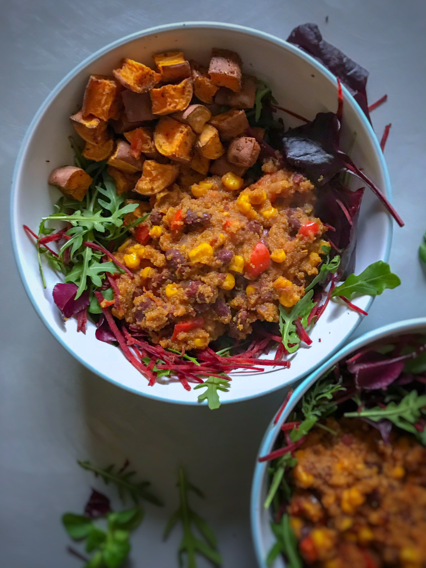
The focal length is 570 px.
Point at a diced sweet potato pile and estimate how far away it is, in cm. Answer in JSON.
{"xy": [168, 120], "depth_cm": 29.9}
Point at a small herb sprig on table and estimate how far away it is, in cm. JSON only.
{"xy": [123, 482], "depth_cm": 34.0}
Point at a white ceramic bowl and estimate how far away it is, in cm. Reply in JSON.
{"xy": [290, 94], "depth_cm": 29.8}
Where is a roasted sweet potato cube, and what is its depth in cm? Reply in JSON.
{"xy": [136, 76], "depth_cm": 27.9}
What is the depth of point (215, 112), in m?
0.306
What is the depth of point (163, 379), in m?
0.298
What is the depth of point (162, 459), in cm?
34.5
